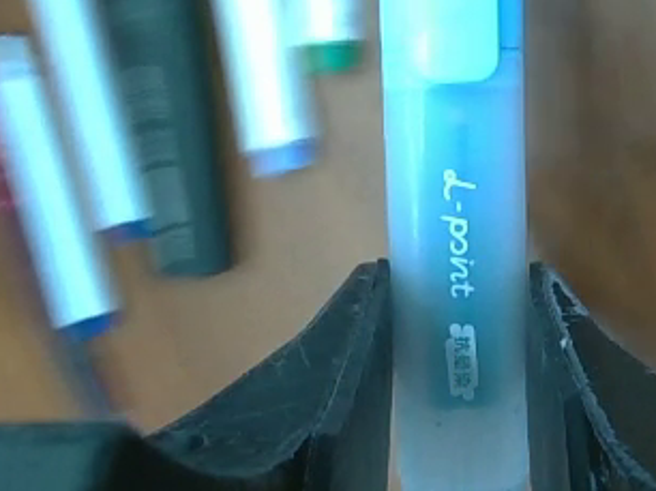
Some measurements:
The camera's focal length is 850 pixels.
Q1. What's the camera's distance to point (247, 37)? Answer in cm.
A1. 20.0cm

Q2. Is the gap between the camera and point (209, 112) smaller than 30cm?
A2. Yes

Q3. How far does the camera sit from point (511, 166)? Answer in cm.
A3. 13.5cm

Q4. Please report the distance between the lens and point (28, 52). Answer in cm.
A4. 24.1cm

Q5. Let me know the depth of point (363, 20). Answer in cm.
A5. 19.4cm

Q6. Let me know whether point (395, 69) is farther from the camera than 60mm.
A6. Yes

